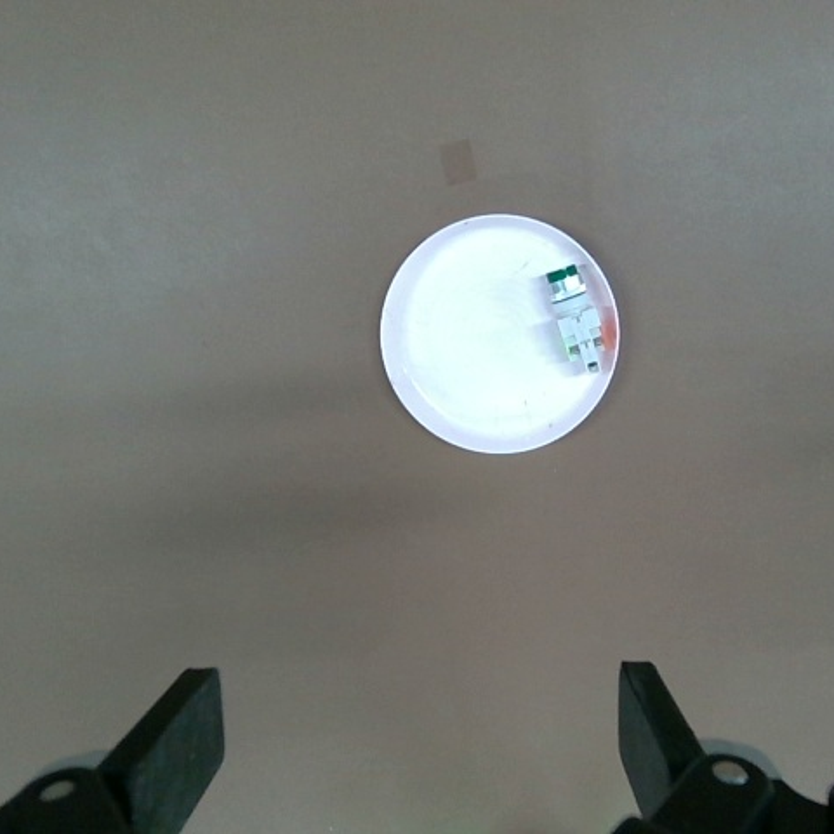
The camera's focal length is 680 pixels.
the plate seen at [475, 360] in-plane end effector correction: right: 16 millimeters and up: 80 millimeters
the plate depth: 542 millimeters
